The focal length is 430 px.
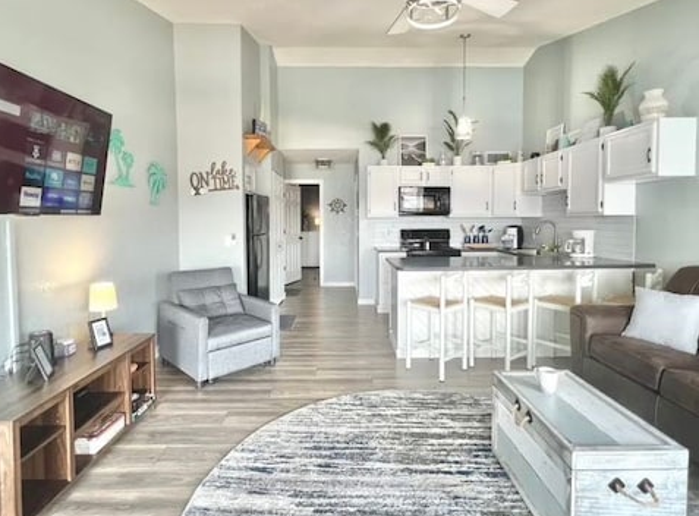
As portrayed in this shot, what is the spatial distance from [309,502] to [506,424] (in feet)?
3.58

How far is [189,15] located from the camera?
13.7 feet

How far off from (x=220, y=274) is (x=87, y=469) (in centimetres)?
215

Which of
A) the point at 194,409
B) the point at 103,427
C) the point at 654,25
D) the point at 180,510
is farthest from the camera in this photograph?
the point at 654,25

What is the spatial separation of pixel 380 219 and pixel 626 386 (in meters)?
4.34

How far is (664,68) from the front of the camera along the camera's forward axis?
3683mm

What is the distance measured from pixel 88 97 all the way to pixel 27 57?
1.88 ft

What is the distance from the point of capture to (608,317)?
3.28 m

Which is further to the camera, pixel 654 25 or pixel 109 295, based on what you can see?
pixel 654 25

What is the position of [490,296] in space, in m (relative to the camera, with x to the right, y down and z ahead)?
(1.37, 0.37, 4.22)

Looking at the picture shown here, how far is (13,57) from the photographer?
98.2 inches

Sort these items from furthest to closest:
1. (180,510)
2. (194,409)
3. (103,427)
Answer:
(194,409) > (103,427) > (180,510)

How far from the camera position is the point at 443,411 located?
10.2ft

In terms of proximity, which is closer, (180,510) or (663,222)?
(180,510)

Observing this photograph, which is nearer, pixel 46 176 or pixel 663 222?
pixel 46 176

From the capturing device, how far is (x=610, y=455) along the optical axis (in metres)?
1.65

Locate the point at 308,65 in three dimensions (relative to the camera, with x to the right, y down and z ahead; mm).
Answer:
(-617, -2891, 6307)

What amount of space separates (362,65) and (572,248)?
391cm

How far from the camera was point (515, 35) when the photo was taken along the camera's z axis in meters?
5.01

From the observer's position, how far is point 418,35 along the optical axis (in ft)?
16.6

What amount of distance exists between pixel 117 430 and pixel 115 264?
55.7 inches

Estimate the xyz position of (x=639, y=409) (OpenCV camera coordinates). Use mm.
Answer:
(1801, 936, 2730)

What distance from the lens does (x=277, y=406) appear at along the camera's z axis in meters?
3.23
